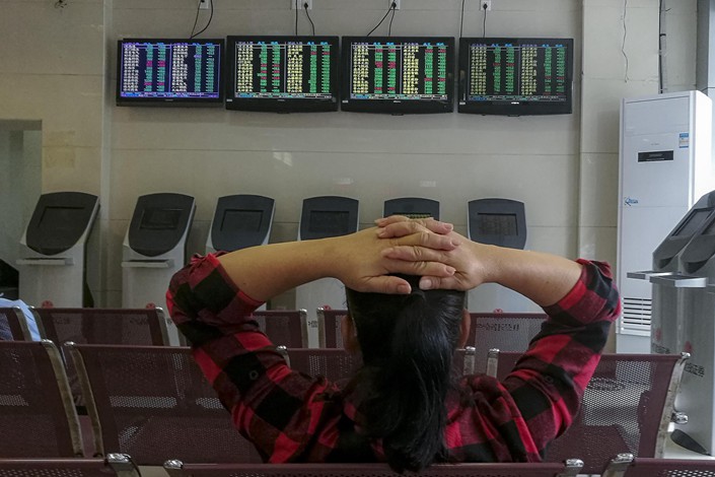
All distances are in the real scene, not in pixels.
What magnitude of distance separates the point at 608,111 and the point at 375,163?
1.83 m

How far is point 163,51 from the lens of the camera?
200 inches

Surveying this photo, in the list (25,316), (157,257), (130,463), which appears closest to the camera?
(130,463)

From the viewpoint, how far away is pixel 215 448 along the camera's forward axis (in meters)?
1.58

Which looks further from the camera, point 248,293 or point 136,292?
point 136,292

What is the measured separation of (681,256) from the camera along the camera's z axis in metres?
2.93

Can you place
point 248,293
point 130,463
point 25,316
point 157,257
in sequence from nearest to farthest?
point 130,463
point 248,293
point 25,316
point 157,257

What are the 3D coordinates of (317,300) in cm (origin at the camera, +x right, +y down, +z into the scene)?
(-28, 45, 477)

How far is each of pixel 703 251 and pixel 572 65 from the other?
2.53m

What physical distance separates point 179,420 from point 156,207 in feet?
11.9

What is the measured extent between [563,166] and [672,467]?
4697 mm

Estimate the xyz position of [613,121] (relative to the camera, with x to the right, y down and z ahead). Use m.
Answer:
(1.96, -0.90, 5.11)

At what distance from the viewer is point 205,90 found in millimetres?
5125

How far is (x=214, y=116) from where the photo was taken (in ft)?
17.5

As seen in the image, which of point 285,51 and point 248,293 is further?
point 285,51

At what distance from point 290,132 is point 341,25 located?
3.06ft

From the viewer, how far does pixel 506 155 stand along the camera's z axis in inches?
207

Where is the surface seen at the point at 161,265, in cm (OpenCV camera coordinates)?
(-137, 19, 466)

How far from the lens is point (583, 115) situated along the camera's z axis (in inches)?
202

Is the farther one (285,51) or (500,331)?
(285,51)

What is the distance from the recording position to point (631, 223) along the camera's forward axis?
479cm

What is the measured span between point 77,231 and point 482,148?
3.12m

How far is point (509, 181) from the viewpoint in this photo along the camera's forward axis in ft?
17.3
